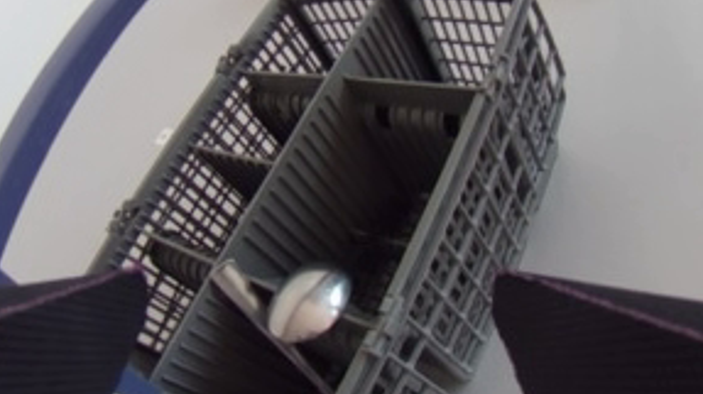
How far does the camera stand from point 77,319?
0.079m

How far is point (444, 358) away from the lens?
0.215 meters

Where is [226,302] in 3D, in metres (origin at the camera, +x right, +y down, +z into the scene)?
(-0.049, 0.042, 0.213)

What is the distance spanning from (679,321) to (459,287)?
0.153 metres

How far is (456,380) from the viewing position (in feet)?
0.811

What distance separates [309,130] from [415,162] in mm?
60

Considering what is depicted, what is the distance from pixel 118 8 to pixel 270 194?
102 millimetres

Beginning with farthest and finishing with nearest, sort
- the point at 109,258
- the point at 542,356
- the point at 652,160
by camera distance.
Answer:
the point at 652,160 > the point at 109,258 > the point at 542,356

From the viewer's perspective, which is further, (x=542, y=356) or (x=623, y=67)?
(x=623, y=67)

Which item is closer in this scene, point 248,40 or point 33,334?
point 33,334

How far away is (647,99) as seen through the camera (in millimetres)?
297

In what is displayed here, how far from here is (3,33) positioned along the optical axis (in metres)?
0.571

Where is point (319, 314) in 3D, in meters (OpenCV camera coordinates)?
(-0.010, 0.040, 0.185)

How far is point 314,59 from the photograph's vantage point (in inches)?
12.99

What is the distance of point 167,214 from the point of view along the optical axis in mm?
266

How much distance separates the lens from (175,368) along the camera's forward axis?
0.199 m

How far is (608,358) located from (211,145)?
0.242 m

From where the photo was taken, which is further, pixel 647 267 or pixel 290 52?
pixel 290 52

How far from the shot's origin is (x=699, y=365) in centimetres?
5.5

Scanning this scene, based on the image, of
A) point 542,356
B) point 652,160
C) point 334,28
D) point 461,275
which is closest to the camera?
point 542,356

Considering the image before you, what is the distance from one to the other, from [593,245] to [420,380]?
133mm

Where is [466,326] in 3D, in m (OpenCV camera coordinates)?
(0.049, 0.056, 0.230)

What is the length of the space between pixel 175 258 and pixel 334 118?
0.098 meters
